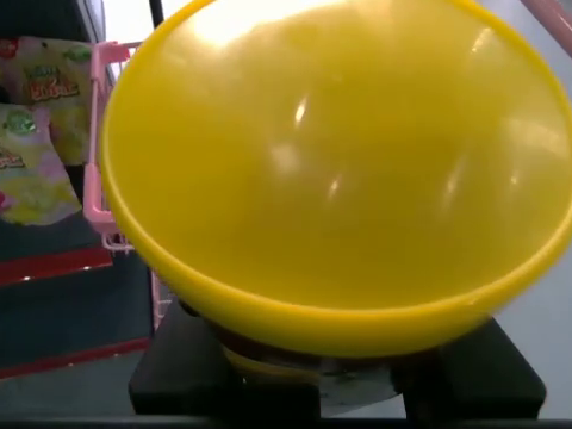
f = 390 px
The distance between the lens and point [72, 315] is 92.9 centimetres.
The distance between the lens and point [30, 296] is 93.8 centimetres.
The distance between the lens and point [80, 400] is 91.9 centimetres.
